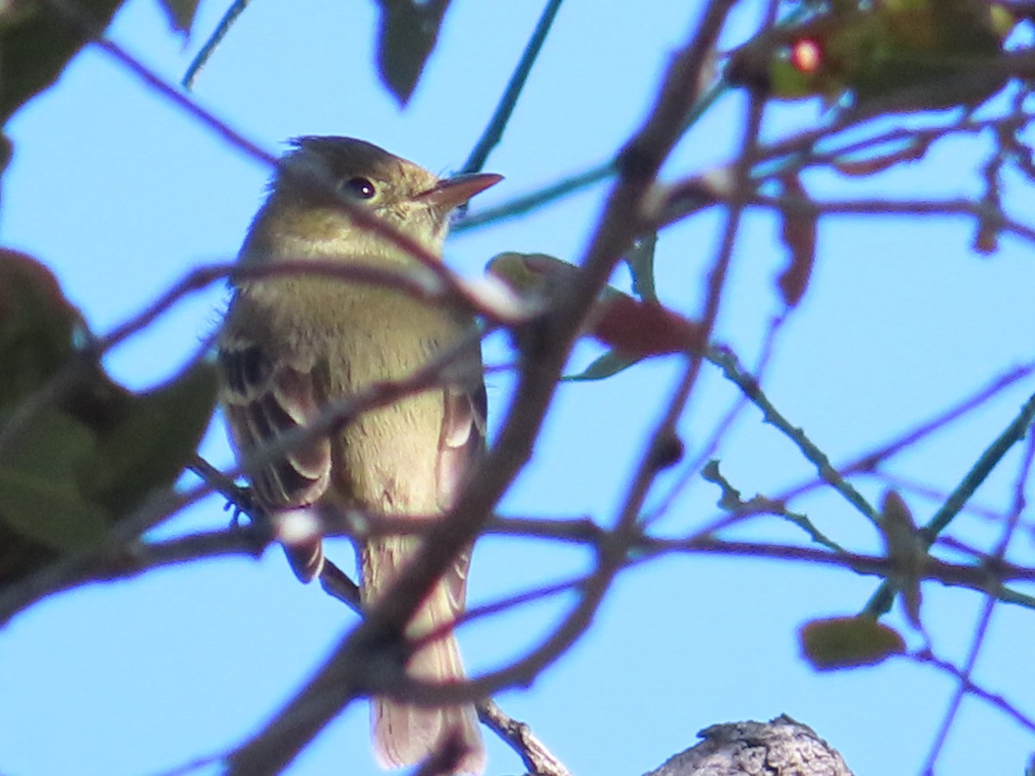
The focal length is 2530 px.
need width of the dried leaf at (797, 241)
(in inches) Answer in a sentence.
Side to side, the width of the dried leaf at (797, 241) is about 0.3 inches.
To grasp the reddish leaf at (645, 328), what opening width is needed in inches? Answer in a sentence.
The real width of the reddish leaf at (645, 328) is roughly 0.4 inches.
Find the depth of the reddish leaf at (645, 328). (in inches) Answer in a sentence.
Measured from the camera, the reddish leaf at (645, 328) is 19.2 inches away.
